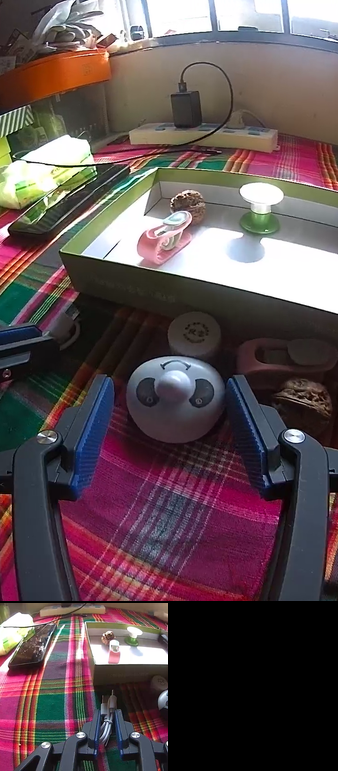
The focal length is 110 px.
I need to know which of pixel (85, 665) and the tray at (144, 673) is farther from the camera.

Pixel (85, 665).

Pixel (148, 655) closer than pixel (150, 713)? Write 1 for yes and 0 for no.

0

Pixel (58, 747) and the box at (125, 673): which one is nearer to the camera?

Pixel (58, 747).

Which has the larger depth value, pixel (147, 604) or pixel (91, 768)?

Pixel (147, 604).

How far is pixel (27, 696) from where the picture was taken in centimetres?

14.7 centimetres.

Determine the distance from the box at (125, 673) to the tray at (144, 673). Answer in centimetres.

2.9 centimetres.

How far is pixel (58, 747) away from pixel (147, 604) in centimetres?

68.8 centimetres.

